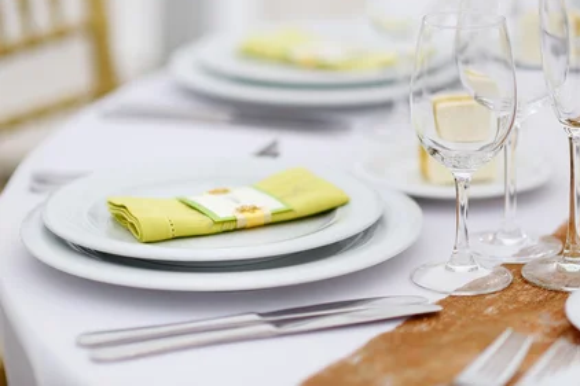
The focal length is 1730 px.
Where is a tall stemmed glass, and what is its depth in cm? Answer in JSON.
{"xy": [576, 83], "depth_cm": 111.8}
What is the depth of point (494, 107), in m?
1.120
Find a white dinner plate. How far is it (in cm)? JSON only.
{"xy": [243, 276], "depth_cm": 109.1}
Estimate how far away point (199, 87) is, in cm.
163.5
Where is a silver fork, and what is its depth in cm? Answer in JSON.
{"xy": [73, 175], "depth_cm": 136.2}
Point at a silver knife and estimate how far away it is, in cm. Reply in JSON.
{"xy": [256, 331], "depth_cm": 103.9}
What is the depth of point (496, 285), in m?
1.130
